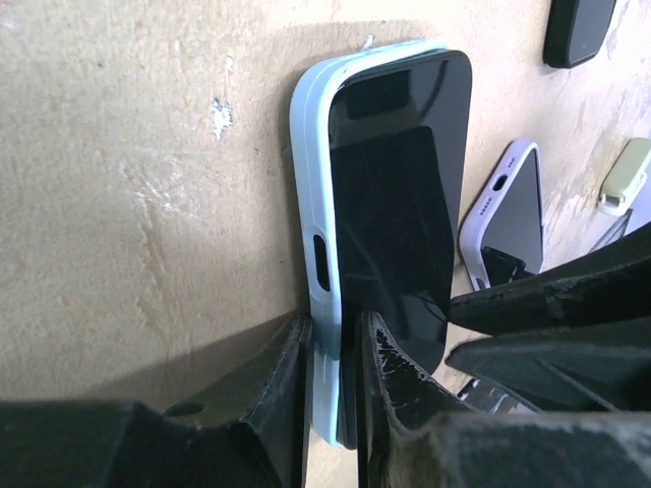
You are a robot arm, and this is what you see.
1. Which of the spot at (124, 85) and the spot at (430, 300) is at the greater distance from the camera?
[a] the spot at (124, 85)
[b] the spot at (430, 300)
[b] the spot at (430, 300)
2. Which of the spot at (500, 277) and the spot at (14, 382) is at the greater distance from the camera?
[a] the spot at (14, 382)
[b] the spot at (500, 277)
[b] the spot at (500, 277)
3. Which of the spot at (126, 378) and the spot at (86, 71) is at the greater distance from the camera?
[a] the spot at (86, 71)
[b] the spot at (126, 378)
[b] the spot at (126, 378)
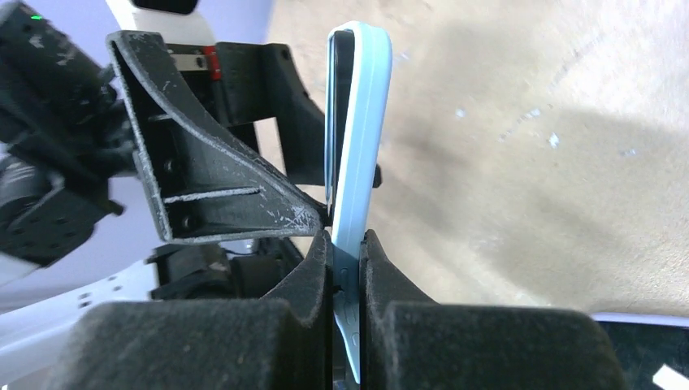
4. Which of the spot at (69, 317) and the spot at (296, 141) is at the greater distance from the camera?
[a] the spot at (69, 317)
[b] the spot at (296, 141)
[a] the spot at (69, 317)
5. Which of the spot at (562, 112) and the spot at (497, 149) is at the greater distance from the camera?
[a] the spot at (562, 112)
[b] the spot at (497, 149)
[b] the spot at (497, 149)
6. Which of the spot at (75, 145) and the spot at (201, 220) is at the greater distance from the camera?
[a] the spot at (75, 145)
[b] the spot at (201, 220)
[a] the spot at (75, 145)
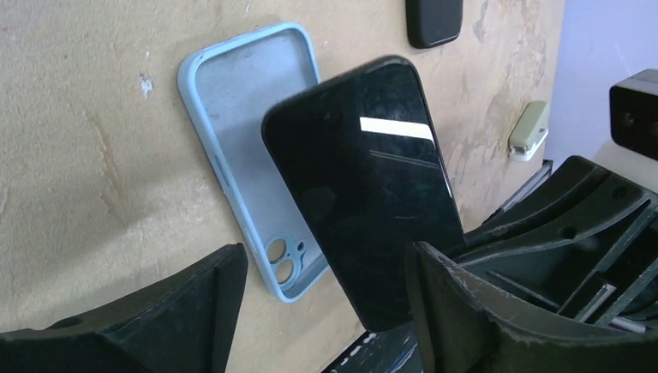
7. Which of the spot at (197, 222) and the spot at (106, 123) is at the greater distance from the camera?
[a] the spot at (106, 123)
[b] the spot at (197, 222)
[b] the spot at (197, 222)
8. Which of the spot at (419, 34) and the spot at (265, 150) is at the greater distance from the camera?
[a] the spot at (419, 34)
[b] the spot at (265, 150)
[a] the spot at (419, 34)
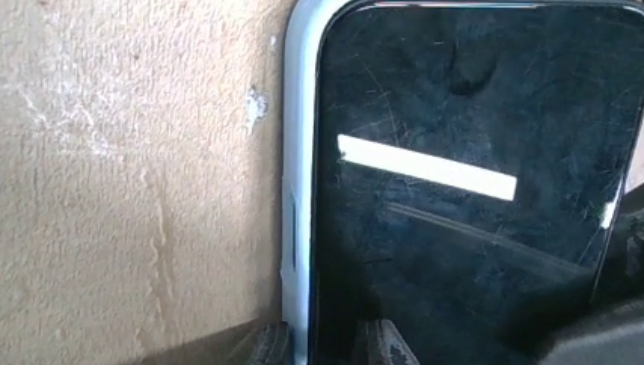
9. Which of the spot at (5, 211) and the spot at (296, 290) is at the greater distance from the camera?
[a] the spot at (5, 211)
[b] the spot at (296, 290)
[b] the spot at (296, 290)
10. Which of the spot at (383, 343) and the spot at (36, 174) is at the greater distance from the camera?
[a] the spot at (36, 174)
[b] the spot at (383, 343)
[b] the spot at (383, 343)
